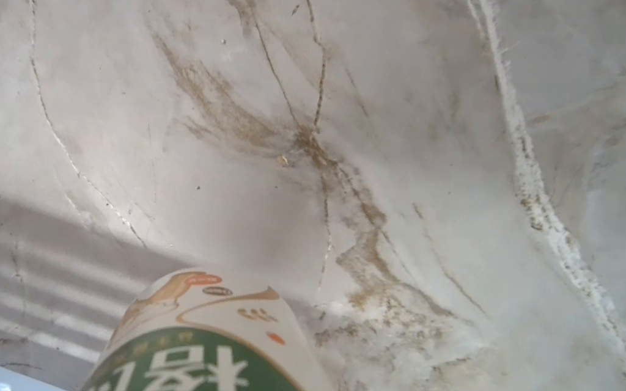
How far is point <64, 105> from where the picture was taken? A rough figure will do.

18 centimetres.

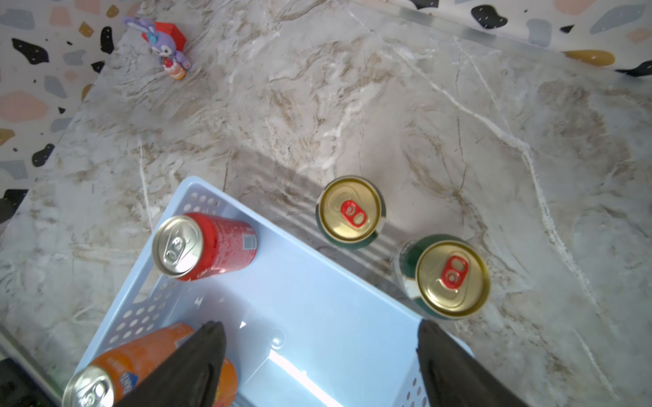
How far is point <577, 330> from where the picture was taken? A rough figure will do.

25 centimetres.

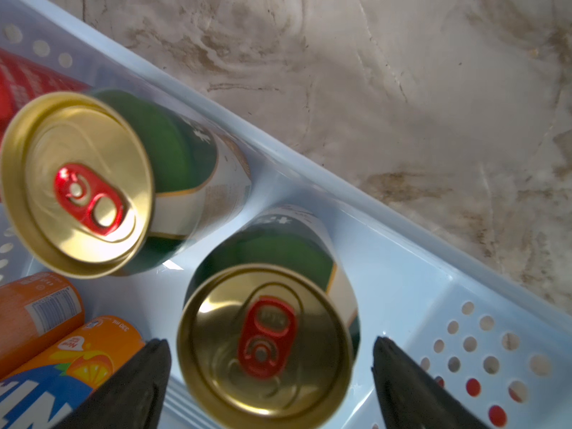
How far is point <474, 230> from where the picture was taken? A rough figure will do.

18 centimetres.

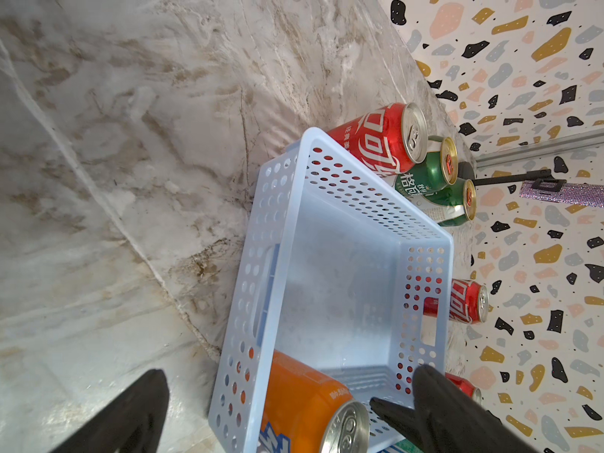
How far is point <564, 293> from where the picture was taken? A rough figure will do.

67 centimetres.

